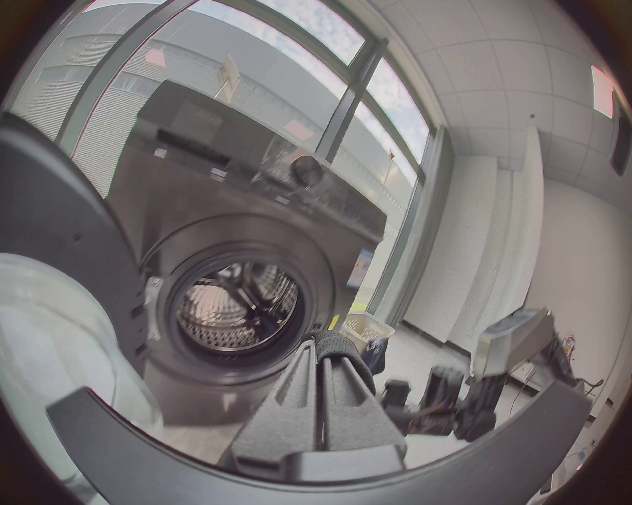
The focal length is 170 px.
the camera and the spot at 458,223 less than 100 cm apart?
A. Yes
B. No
B
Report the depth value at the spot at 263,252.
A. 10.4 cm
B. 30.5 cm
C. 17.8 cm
B
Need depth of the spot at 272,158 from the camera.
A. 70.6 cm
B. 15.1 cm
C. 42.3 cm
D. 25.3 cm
D
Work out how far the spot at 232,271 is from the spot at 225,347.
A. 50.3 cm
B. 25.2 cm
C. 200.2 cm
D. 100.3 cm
B
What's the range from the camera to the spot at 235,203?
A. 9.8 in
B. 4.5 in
A
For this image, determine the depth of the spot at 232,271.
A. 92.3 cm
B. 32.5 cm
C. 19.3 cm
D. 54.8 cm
D
